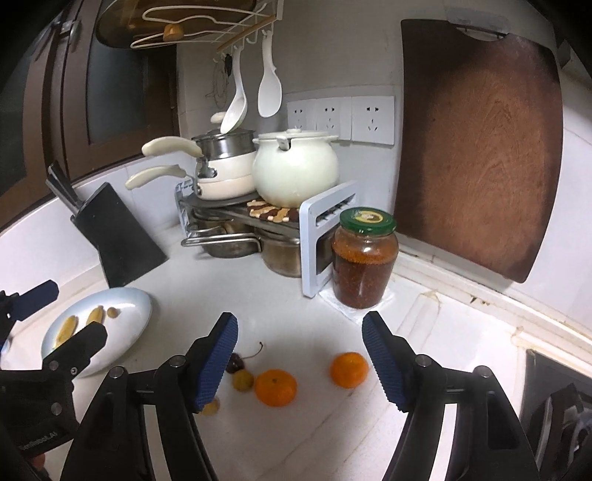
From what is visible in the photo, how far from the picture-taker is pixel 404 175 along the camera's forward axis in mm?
330

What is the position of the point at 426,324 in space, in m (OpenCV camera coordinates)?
(0.206, 0.113, 0.316)

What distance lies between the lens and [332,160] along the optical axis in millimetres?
352

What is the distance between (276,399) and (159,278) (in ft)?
1.27

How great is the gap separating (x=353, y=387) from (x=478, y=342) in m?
0.23

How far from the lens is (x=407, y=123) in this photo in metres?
0.29

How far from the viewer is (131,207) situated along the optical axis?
1.528ft

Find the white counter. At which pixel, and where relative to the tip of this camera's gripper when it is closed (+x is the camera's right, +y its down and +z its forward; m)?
(289, 440), offset (-0.012, 0.165, 0.057)

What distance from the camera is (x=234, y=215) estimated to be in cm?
39.6

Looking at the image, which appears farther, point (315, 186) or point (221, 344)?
point (315, 186)

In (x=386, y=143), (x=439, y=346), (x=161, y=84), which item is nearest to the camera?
(x=439, y=346)

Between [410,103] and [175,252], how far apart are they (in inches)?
24.21

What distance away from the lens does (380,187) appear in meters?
0.40

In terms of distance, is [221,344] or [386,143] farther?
[386,143]

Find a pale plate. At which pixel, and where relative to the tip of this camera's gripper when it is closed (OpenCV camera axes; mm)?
(125, 326), offset (-318, 95, 183)

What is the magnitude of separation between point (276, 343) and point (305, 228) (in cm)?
16.7

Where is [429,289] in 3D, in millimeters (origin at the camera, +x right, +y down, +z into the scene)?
(250, 69, 385)

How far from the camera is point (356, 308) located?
357 mm

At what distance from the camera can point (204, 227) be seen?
0.47 meters
